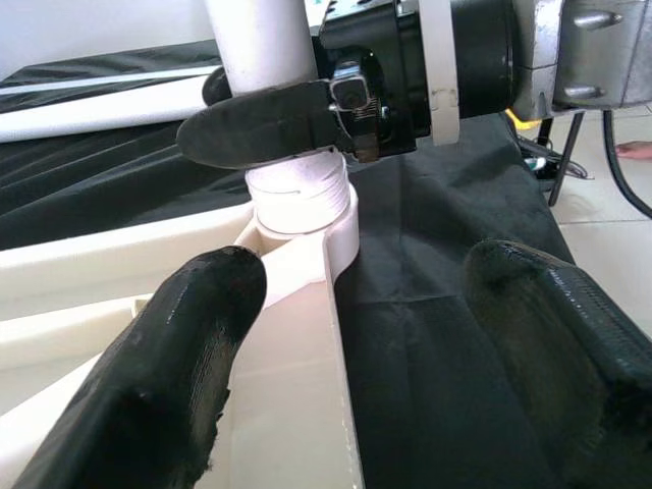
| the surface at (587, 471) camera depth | 6.3 centimetres. |
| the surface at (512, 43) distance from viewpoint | 13.4 centimetres. |
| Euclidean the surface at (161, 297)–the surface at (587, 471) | 7.4 centimetres. |
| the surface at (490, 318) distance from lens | 9.0 centimetres. |
